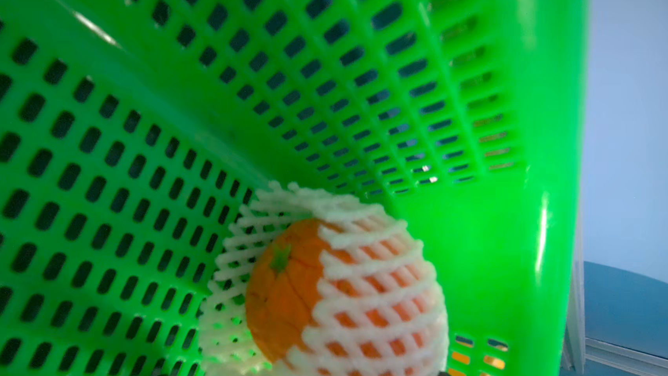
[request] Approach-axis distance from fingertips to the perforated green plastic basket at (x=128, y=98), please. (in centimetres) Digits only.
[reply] 2.8
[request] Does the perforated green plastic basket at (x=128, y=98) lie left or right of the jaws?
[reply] left
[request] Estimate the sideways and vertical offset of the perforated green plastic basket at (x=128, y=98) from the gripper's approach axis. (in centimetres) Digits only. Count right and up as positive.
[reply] -5.5, 8.3
